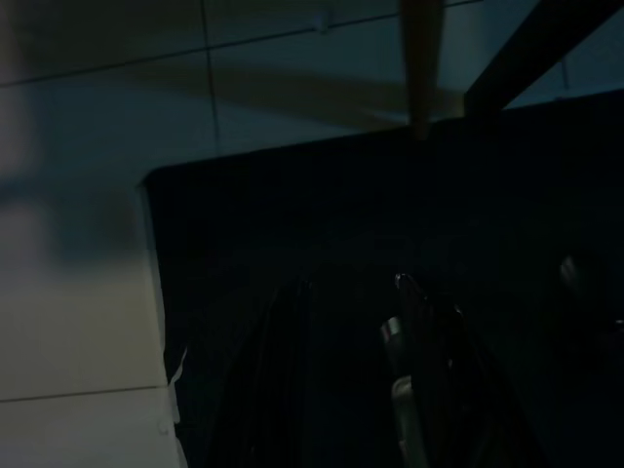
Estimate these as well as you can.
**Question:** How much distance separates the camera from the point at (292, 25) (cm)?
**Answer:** About 72 centimeters

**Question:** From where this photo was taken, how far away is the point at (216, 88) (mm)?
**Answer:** About 723 millimeters

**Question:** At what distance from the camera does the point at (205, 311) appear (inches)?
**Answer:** About 28 inches

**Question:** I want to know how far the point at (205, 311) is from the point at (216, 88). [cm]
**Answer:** About 41 centimeters

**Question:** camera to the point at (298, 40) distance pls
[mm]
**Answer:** About 712 millimeters

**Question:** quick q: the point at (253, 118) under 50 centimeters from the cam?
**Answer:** No

